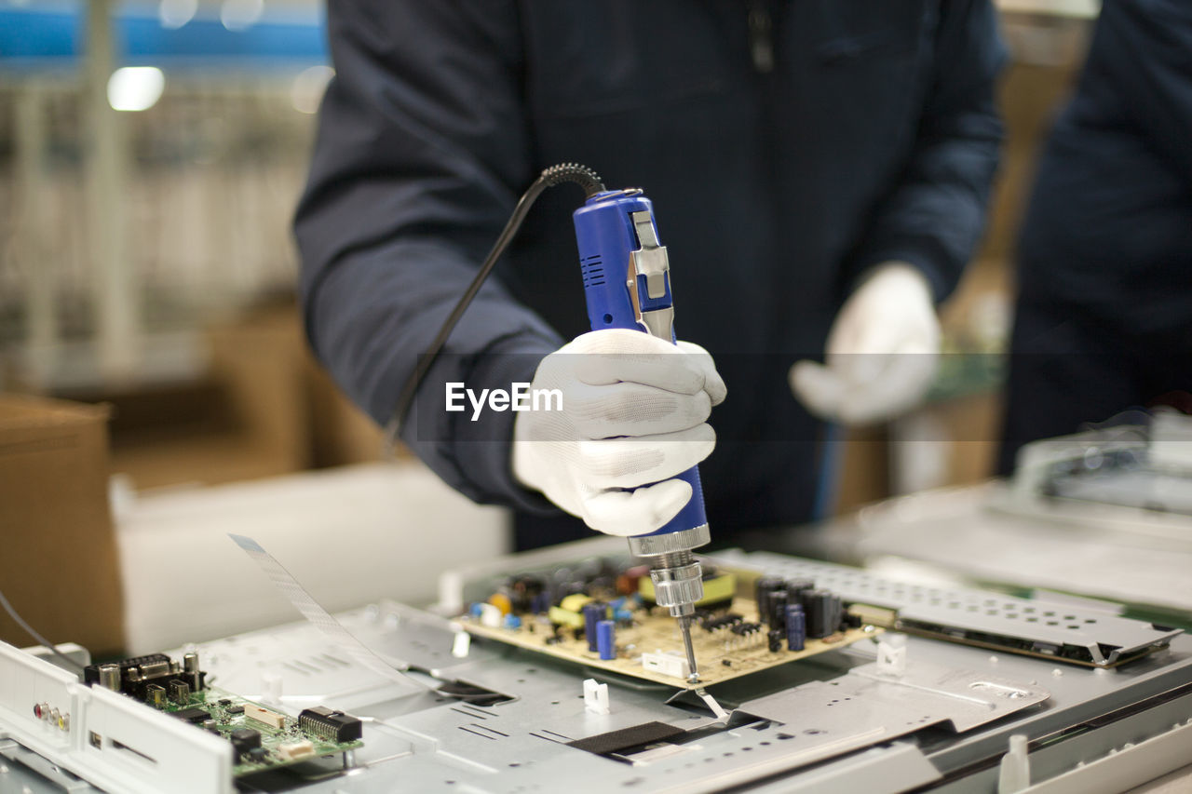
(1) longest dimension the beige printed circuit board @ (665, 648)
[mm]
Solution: 212
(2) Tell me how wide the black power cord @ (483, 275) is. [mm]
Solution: 6
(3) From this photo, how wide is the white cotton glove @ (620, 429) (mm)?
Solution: 99
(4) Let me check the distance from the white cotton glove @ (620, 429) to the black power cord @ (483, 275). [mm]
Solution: 165
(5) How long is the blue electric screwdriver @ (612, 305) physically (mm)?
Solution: 257
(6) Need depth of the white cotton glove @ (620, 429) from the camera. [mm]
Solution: 804
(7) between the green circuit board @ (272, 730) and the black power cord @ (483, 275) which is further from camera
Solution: black power cord
